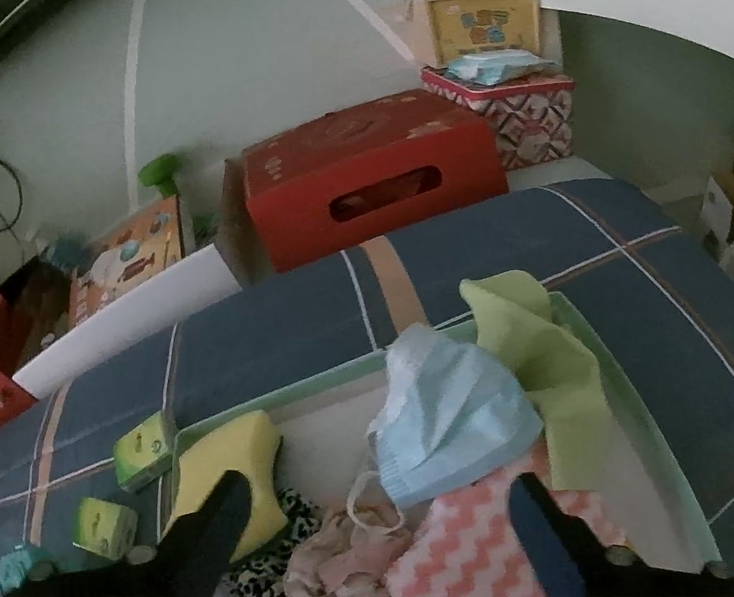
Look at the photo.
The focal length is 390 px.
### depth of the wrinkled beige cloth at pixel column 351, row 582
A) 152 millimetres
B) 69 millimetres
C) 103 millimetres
A

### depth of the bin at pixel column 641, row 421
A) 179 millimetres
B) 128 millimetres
A

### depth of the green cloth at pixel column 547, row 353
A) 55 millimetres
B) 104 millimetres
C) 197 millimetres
C

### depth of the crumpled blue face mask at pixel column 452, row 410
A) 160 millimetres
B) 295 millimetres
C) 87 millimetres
A

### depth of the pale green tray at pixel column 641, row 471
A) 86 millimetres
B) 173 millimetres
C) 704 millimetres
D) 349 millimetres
B

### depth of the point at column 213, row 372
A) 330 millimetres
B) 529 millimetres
A

